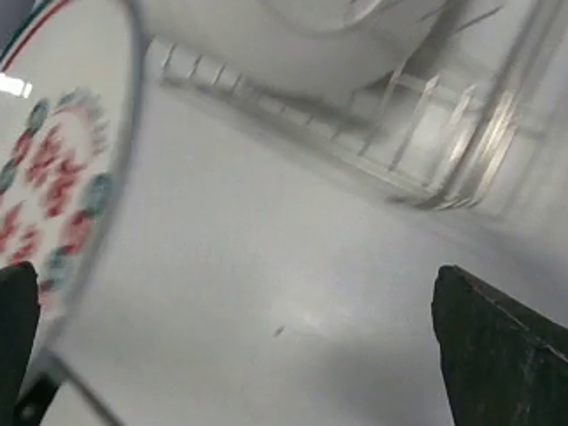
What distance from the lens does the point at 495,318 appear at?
112 millimetres

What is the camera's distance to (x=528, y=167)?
46.8 centimetres

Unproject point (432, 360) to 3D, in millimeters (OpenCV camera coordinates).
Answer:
(103, 102, 487)

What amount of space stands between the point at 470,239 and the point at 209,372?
0.259m

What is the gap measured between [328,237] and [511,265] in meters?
0.146

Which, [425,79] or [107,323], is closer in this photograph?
[425,79]

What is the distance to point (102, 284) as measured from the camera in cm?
70.8

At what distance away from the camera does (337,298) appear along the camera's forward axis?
540 mm

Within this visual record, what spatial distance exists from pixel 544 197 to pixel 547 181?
0.035 ft

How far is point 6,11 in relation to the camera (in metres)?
0.910

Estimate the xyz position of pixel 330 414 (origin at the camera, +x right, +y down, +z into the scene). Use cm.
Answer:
(3.5, 15.2, 52.7)

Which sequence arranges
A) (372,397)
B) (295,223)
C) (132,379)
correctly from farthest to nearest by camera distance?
(132,379)
(295,223)
(372,397)

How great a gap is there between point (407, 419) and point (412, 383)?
0.085 feet

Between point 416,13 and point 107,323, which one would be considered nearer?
point 416,13

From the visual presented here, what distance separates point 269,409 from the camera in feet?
1.840

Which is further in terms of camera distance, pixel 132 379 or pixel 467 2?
pixel 132 379

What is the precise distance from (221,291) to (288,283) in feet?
0.238

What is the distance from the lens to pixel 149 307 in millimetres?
660

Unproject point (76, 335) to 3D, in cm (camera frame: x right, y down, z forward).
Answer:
(-21.9, 12.9, 72.0)

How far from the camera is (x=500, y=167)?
0.480 metres

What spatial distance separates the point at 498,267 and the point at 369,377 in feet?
0.412

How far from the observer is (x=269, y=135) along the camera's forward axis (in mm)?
608

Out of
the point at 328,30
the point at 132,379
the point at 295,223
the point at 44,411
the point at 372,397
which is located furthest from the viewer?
the point at 44,411
